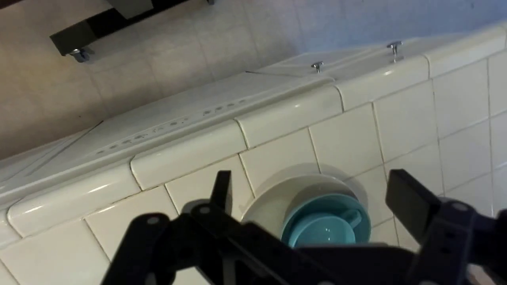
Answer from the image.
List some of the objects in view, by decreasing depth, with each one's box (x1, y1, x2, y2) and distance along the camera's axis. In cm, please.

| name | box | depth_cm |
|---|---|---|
| white plate | [242, 174, 356, 238] | 43.8 |
| teal cup | [281, 194, 371, 247] | 43.0 |
| teal bowl | [281, 194, 371, 247] | 41.6 |

